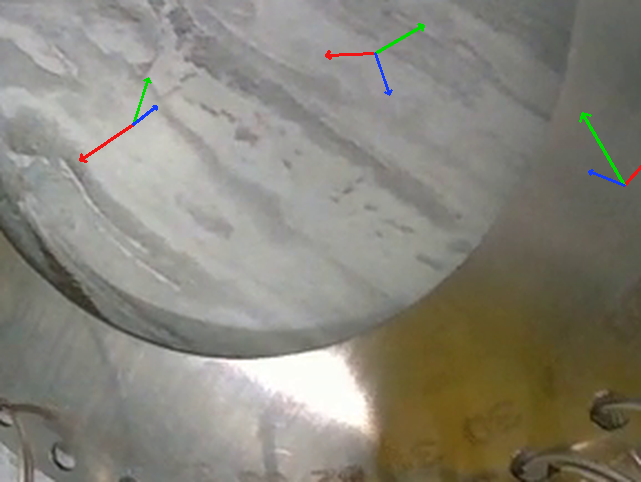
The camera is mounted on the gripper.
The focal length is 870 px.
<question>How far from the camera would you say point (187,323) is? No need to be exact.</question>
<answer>approx. 117 mm</answer>
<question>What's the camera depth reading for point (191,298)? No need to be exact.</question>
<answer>approx. 116 mm</answer>
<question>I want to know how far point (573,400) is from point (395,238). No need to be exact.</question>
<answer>approx. 28 mm</answer>
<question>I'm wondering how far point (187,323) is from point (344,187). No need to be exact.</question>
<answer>approx. 29 mm</answer>
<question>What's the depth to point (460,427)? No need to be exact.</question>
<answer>approx. 99 mm</answer>
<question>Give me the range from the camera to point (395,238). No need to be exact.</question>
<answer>approx. 104 mm</answer>
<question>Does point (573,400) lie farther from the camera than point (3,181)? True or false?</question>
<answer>false</answer>
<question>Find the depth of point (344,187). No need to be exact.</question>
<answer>approx. 105 mm</answer>
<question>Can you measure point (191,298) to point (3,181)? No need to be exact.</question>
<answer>approx. 33 mm</answer>
